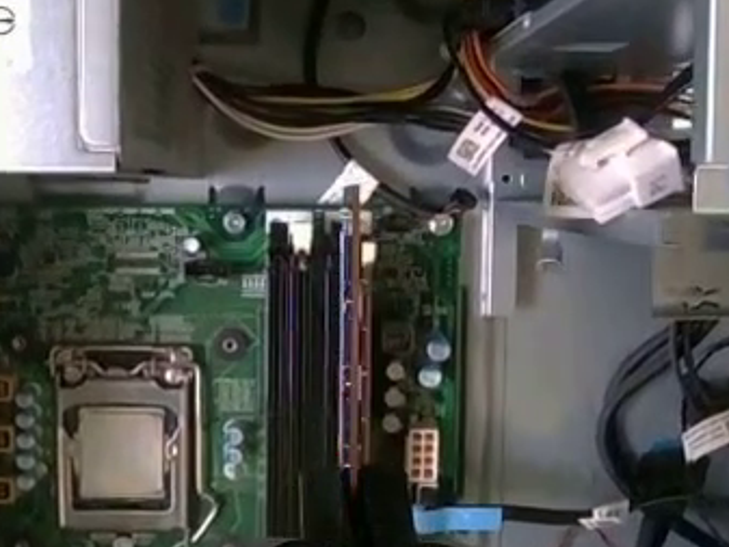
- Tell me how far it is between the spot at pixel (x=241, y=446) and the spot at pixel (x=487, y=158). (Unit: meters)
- about 0.135 m
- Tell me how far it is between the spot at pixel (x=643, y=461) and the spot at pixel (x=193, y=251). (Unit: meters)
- about 0.184 m
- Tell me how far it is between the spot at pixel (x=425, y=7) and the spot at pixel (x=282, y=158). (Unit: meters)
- about 0.075 m
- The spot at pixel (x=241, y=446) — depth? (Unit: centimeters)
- about 30.5 cm
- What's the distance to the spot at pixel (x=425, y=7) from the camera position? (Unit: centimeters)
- about 30.6 cm
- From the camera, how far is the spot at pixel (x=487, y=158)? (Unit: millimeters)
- about 309 mm
